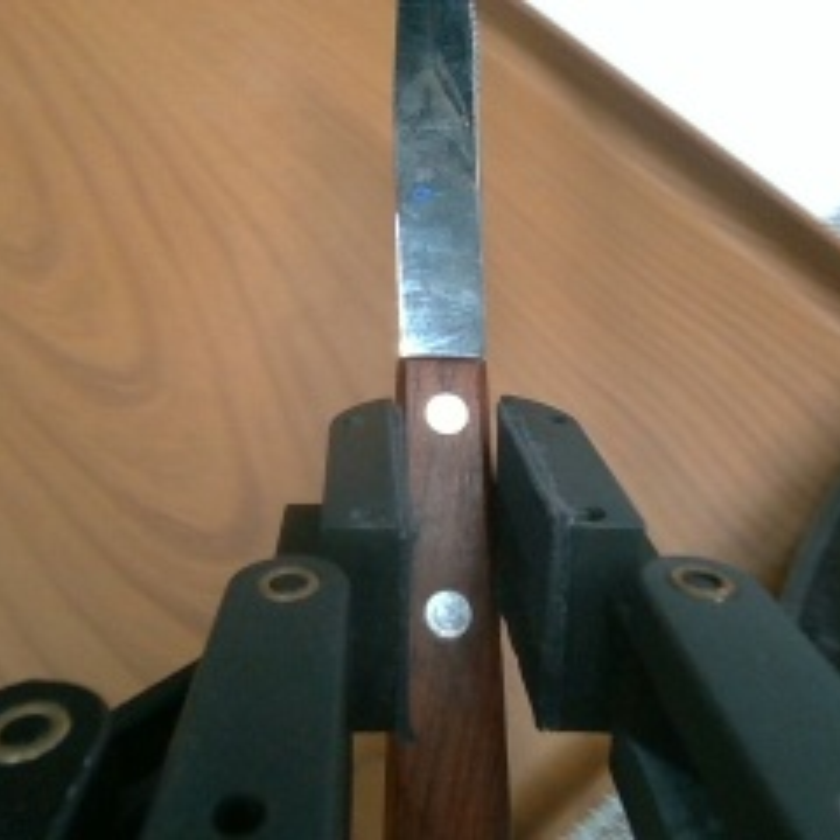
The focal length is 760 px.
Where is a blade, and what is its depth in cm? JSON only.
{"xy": [435, 166], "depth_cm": 11.9}
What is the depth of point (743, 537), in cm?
15.9
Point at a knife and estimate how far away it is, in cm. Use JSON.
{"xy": [446, 743], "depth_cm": 8.0}
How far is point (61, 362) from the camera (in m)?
0.185
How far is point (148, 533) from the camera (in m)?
0.167
